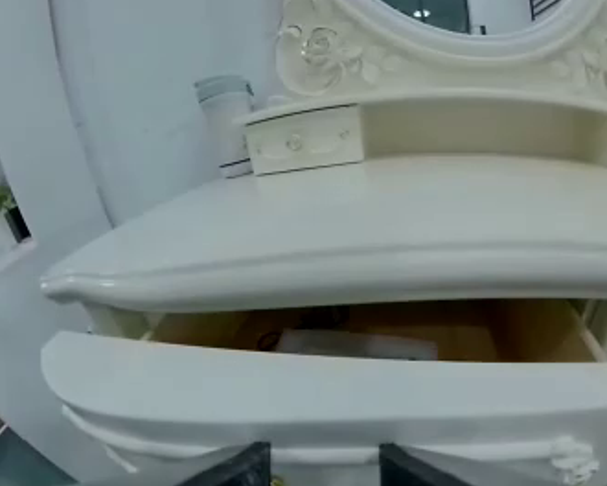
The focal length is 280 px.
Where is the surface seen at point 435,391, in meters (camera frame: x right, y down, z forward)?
(0.052, 0.056, 0.089)

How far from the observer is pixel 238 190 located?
14.05 inches

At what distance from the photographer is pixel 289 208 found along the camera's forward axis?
0.215 metres

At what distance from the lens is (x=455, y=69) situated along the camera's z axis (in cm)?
38.5

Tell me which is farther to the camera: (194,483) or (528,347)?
(528,347)

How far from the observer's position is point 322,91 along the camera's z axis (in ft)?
1.531

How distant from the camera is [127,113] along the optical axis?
646 millimetres

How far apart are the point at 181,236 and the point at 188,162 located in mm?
518

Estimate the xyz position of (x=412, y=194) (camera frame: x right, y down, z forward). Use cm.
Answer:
(7.9, -3.8, 19.8)

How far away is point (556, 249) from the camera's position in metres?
0.099

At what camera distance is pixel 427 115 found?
1.243 feet

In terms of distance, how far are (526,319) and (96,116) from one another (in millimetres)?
999

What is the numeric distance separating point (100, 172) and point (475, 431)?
39.36 inches

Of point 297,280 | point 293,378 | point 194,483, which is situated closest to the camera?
point 194,483

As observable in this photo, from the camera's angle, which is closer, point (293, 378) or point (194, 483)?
point (194, 483)

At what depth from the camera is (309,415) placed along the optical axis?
0.090 meters

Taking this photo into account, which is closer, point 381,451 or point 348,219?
point 381,451

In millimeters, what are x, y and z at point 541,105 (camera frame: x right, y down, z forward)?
(304, -200, 289)

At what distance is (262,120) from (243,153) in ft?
0.384

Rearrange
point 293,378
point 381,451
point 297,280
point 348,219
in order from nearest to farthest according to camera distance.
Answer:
point 381,451
point 293,378
point 297,280
point 348,219

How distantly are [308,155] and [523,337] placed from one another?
13.50 inches

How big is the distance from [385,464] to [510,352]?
19.5 centimetres

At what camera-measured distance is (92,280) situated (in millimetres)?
185
